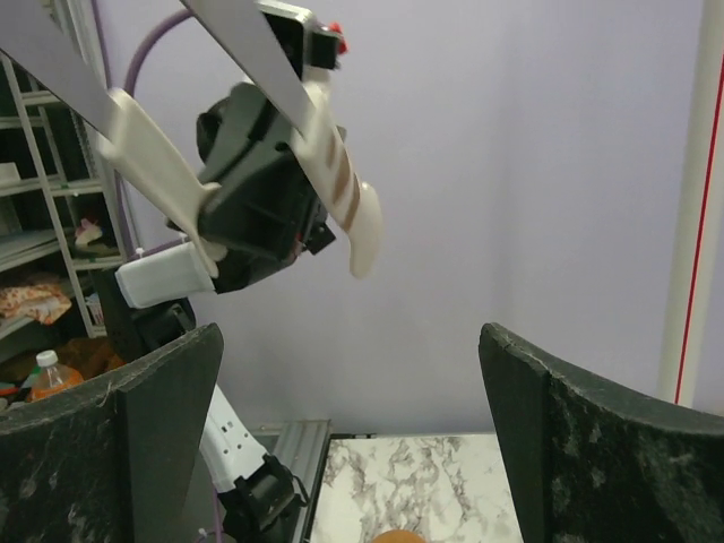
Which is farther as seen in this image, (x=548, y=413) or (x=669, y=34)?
(x=669, y=34)

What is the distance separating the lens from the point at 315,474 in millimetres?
750

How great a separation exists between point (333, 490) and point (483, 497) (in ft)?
0.779

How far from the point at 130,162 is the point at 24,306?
2.593 m

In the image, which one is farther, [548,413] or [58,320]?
[58,320]

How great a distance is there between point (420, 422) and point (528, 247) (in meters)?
0.394

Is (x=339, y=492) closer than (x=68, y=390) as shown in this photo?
No

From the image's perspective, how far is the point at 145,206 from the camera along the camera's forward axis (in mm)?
750

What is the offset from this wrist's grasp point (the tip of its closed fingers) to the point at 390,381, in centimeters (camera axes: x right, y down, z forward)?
(5.4, 18.3, 69.0)

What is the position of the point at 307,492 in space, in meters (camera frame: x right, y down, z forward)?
(-0.094, 0.352, 0.712)

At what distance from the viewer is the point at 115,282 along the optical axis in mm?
516

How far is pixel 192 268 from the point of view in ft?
1.474

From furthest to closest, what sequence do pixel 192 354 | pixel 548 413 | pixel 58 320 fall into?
pixel 58 320
pixel 192 354
pixel 548 413

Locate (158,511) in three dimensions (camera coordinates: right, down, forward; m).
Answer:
(-0.050, 0.057, 0.106)

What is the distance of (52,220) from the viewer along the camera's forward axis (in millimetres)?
2234

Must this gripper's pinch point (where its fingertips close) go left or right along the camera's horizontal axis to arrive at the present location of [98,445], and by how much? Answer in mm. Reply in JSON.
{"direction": "left", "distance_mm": 45}

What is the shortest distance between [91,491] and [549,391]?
0.091 meters

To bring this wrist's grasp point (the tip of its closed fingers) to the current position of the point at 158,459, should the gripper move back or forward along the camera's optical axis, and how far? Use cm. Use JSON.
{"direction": "back", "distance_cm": 4.2}

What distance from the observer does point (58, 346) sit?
243.0cm

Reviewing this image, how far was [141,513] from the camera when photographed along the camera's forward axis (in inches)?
3.86

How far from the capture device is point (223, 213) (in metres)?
0.212

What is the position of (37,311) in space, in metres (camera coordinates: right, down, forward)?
(-1.640, 0.185, 2.193)

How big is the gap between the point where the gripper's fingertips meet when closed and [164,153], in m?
0.087

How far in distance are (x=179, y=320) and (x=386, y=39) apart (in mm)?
494

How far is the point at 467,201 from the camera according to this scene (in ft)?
2.351

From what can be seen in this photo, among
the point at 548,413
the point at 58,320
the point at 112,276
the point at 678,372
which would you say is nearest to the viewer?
the point at 548,413

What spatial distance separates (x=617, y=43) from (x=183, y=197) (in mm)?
690
